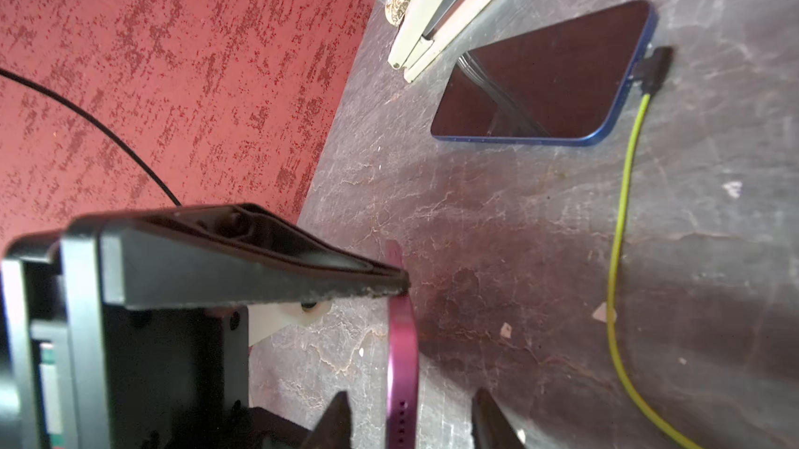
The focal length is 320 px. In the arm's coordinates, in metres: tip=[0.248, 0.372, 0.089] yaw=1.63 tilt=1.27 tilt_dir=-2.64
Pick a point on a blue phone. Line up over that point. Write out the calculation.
Blue phone: pixel (547, 72)
Going straight down, the gripper lands at: (556, 425)
Offset right in the image ≈ 0.047 m (as if seen from straight overhead; perspective puts the point's pixel left of the landing spot)
Offset up in the image ≈ 0.168 m
Image right, in the arm's axes = (cos(yaw), sin(yaw)) = (cos(1.63), sin(1.63)) = (-0.059, 0.998)
Image up, in the arm's axes = (-sin(yaw), cos(yaw)) = (-0.998, -0.059)
Move = offset right * image right + offset up * image up = 0.047 * (-0.059, 0.998) + 0.168 * (-0.998, -0.059) = (-0.170, 0.037) m
Goal = tip + move = (0.248, 0.372) + (-0.170, 0.037) = (0.078, 0.409) m
Distance to move = sqrt((-0.170)^2 + 0.037^2) = 0.174 m
Lined up before the move (within 0.02 m)? 0.174 >= 0.02, so no
